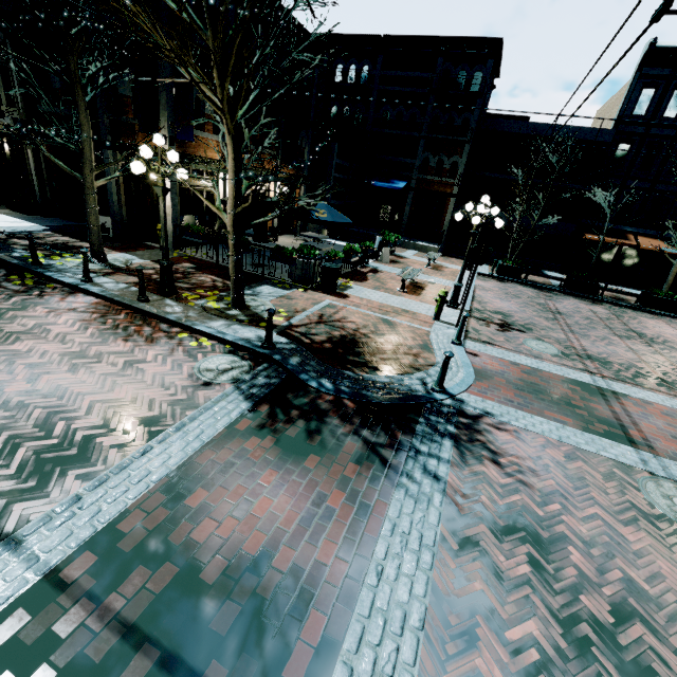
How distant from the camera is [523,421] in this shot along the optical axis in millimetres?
6266

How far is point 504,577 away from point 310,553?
6.71ft

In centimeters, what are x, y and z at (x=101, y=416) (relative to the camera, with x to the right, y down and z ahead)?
(-334, 109, 475)

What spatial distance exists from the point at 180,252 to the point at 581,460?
13.8m

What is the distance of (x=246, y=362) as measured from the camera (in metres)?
6.68

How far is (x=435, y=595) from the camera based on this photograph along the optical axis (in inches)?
129

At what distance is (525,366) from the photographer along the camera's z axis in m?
8.58

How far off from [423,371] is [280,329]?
3.42 m

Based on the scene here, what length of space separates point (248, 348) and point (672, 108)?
97.8 feet

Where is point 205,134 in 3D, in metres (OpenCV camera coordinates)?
(-5.13, -7.86, 13.07)

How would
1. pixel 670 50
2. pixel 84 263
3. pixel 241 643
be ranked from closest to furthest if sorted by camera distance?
pixel 241 643 < pixel 84 263 < pixel 670 50

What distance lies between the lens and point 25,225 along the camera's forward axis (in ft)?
43.4

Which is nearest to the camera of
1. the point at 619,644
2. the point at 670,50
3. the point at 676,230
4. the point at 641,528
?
the point at 619,644

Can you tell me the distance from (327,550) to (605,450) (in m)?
5.29

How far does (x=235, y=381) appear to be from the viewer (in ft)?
19.7

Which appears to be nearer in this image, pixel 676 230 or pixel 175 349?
pixel 175 349

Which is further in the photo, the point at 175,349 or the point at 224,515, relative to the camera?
the point at 175,349

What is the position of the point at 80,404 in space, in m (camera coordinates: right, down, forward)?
(-3.73, 0.96, 4.91)

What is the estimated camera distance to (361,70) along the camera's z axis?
76.6 ft

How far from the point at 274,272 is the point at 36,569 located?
9.80m

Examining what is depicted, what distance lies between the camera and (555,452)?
5598 mm

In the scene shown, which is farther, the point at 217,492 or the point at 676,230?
the point at 676,230

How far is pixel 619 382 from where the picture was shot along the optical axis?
28.2 ft
